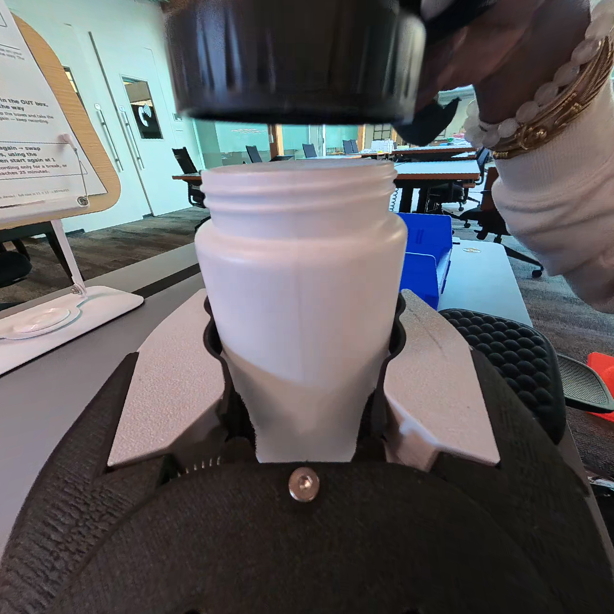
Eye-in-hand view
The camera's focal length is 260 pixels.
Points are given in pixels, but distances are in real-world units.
<question>distance the spot at (608, 552) and the spot at (433, 178)
Reply in plain English.</question>
<answer>That's roughly 68.1 inches.</answer>
<question>Compared with the spot at (148, 378), is the spot at (608, 552) closer to the camera? Write 1 for yes and 0 for no.</question>
<answer>0</answer>
<question>how about the spot at (433, 178), is it farther than 40 inches from the camera
Write 1 for yes and 0 for no.</question>
<answer>1</answer>
<question>which is nearer, the spot at (441, 295) or the spot at (99, 37)
Reply in plain English.</question>
<answer>The closer one is the spot at (441, 295).</answer>
<question>Tell me the distance from the viewpoint to the spot at (343, 394). Reply in plain English.</question>
<answer>Approximately 3.5 inches.</answer>
<question>distance from camera to the spot at (348, 382)? Reply in plain English.</question>
<answer>3.4 inches or so.</answer>
